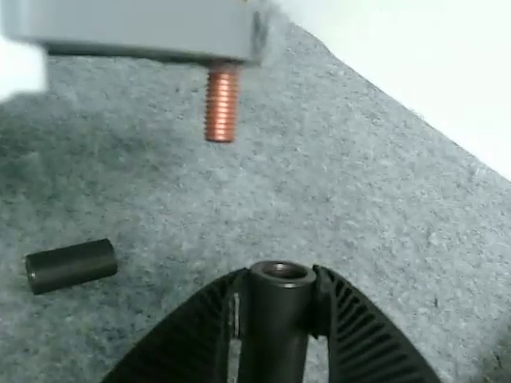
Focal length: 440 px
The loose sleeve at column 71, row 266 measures 1.7 cm across.
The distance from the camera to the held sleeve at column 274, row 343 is 11.6 cm.
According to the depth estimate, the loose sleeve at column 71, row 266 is 18.7 cm from the camera.
